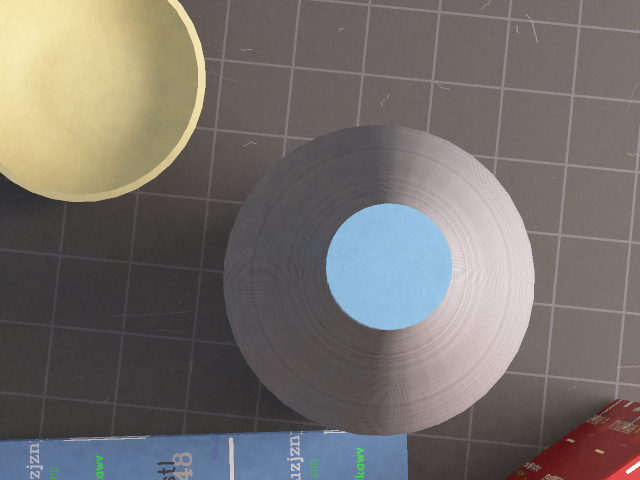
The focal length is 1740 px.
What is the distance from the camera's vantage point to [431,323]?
44.2 cm

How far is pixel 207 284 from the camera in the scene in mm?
725

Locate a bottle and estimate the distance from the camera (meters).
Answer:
[378, 280], 0.413 meters

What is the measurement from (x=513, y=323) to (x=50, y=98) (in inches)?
12.04

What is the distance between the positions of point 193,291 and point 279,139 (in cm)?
7.3

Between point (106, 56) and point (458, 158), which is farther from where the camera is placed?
point (106, 56)

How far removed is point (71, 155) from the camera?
0.722 meters

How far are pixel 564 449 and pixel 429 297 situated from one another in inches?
11.36

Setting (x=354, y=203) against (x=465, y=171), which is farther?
(x=465, y=171)

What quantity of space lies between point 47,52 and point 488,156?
18.9cm

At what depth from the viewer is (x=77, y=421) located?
72.1 cm

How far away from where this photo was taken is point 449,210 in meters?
0.455

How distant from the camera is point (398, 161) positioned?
470 millimetres

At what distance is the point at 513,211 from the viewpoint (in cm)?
49.0

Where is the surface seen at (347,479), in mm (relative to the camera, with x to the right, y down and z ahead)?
(11, 97, 703)

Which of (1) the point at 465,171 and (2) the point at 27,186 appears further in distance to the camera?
(2) the point at 27,186

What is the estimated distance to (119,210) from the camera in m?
0.727

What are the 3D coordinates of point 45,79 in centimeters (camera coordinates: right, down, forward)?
(-11.4, -6.7, 72.6)
